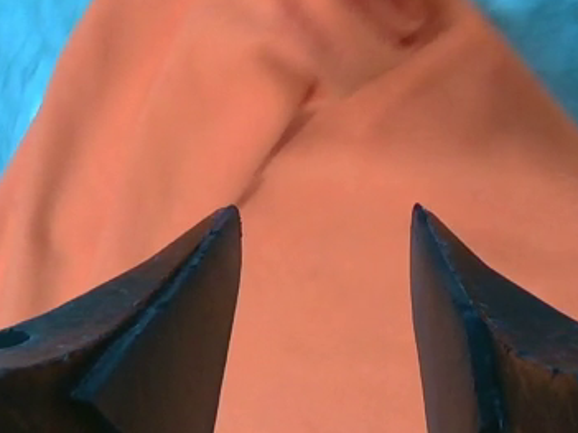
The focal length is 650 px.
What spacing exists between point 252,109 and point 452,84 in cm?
5.5

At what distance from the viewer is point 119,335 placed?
83 mm

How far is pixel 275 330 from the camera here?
235mm

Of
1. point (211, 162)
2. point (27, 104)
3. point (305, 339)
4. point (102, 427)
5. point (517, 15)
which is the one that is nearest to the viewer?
point (102, 427)

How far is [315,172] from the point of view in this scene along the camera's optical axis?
0.636ft

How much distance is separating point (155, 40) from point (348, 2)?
7.1 cm

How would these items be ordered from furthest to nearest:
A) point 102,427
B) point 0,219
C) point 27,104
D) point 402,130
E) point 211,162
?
1. point 0,219
2. point 27,104
3. point 211,162
4. point 402,130
5. point 102,427

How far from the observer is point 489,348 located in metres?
0.075

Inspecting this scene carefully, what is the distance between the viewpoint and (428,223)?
13.1cm

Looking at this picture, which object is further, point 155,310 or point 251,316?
point 251,316

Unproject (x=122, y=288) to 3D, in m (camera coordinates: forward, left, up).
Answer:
(0.101, 0.025, -0.011)

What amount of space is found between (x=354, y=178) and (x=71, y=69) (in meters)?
0.099

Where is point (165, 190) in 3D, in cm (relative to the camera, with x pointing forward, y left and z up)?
(21.4, 4.0, 0.9)

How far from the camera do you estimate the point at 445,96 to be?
0.549 feet

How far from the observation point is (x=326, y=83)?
0.544 ft

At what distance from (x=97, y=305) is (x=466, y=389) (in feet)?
0.168

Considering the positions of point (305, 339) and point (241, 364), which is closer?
point (305, 339)

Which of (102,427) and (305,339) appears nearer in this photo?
(102,427)

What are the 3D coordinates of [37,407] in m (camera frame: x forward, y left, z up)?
(0.058, 0.021, -0.016)

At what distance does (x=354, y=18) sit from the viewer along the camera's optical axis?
148 mm

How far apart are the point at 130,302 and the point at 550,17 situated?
11.5 cm

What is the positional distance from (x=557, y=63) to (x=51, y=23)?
0.170m

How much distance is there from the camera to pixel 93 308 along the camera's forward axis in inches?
3.68
